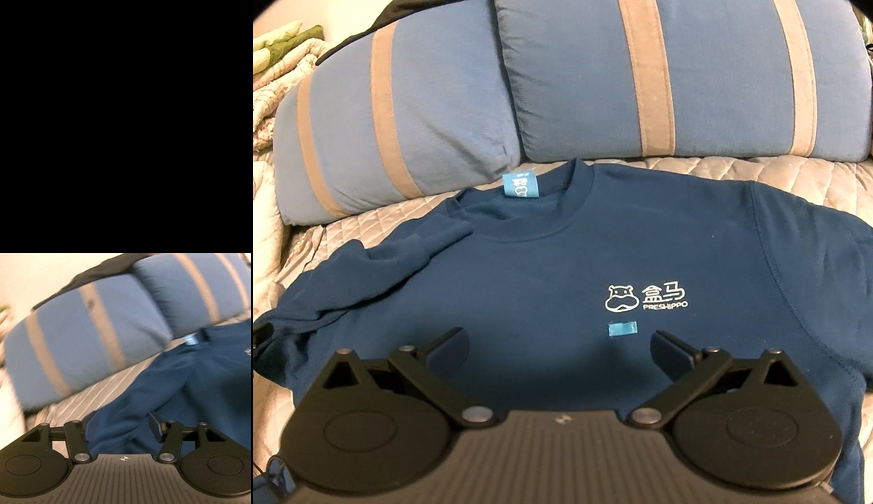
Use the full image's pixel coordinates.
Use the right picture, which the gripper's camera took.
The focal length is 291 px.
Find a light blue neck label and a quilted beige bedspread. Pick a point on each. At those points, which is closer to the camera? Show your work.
Light blue neck label: at (520, 185), depth: about 31.0 cm
Quilted beige bedspread: at (776, 171), depth: about 25.3 cm
Comparison: 25.3 < 31.0
Closer to the camera: quilted beige bedspread
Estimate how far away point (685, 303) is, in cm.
19.3
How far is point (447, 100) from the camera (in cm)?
31.2
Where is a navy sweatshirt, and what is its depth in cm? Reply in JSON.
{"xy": [563, 252], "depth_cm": 25.1}
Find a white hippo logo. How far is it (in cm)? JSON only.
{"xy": [644, 299], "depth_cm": 20.4}
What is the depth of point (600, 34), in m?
0.248
